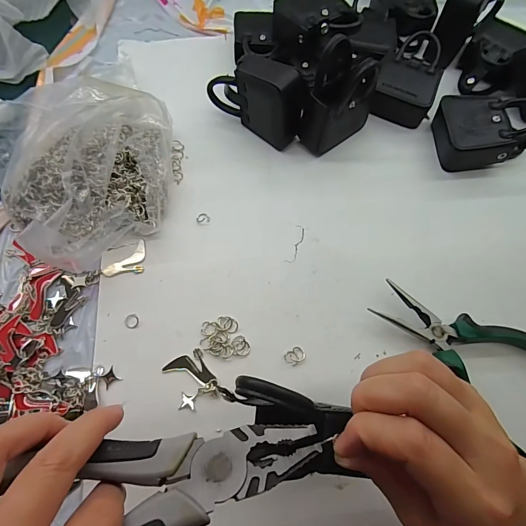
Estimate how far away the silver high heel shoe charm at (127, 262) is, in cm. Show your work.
Opposite edges: (102, 275), (145, 242)
True size ≈ 5.1 cm
Size in the image = √((145 − 102)² + (275 − 242)²) = 54 px
Focal length ≈ 340 px
Distance = focal length × true size / size in the image = 340 × 5.1 / 54 = 32.1 cm
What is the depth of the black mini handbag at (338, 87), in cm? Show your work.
Opposite edges: (349, 41), (313, 155)
True size ≈ 12.0 cm
Size in the image = √((349 − 313)² + (155 − 41)²) = 120 px
Distance = focal length × true size / size in the image = 340 × 12.0 / 120 = 34.0 cm
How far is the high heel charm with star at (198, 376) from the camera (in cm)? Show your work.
Opposite edges: (162, 369), (236, 401)
True size ≈ 6.6 cm
Size in the image = √((236 − 162)² + (401 − 369)²) = 81 px
Distance = focal length × true size / size in the image = 340 × 6.6 / 81 = 27.7 cm
